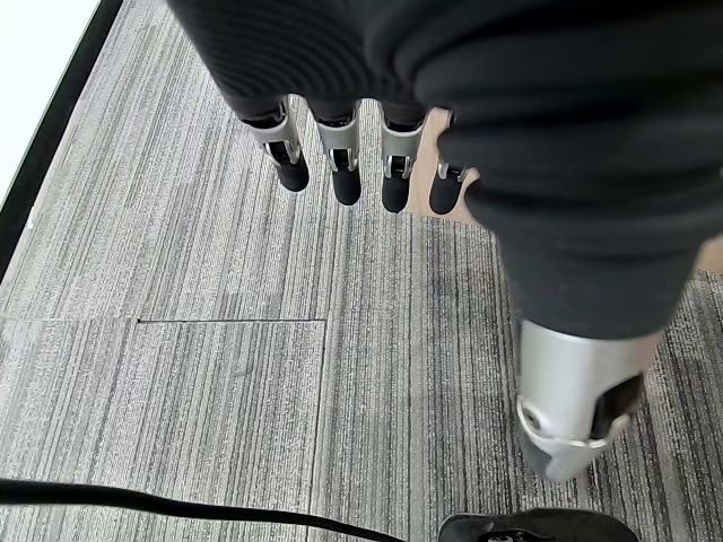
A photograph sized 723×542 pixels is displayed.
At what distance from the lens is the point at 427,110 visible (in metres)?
0.12

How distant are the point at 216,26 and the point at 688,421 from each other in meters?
0.48

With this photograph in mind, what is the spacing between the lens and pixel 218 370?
1.603 ft

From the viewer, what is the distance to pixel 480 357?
1.361 feet

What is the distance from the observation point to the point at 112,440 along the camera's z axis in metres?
0.49

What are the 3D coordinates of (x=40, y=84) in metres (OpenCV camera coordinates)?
(-0.692, -0.432, 0.737)

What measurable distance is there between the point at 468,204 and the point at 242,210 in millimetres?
573

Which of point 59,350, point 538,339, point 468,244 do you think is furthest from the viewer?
point 59,350

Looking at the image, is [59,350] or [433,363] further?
[59,350]

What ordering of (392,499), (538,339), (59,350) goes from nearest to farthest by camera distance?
(538,339)
(392,499)
(59,350)

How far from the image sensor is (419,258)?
476 millimetres

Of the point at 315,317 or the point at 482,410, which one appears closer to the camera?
the point at 482,410

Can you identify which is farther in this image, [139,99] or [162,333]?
[139,99]

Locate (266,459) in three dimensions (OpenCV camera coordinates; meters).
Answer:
(-0.126, 0.206, 0.433)

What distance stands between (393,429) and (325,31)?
0.41 m

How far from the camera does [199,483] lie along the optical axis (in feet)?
1.45

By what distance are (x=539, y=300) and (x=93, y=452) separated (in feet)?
2.06

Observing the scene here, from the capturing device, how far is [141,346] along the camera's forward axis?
528mm

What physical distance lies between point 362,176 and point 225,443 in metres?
0.42

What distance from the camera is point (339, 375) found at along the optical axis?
447mm

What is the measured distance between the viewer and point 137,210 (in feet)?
2.08

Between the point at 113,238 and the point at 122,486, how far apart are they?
40.1 centimetres

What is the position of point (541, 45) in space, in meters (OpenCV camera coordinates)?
(0.021, -0.029, 0.043)
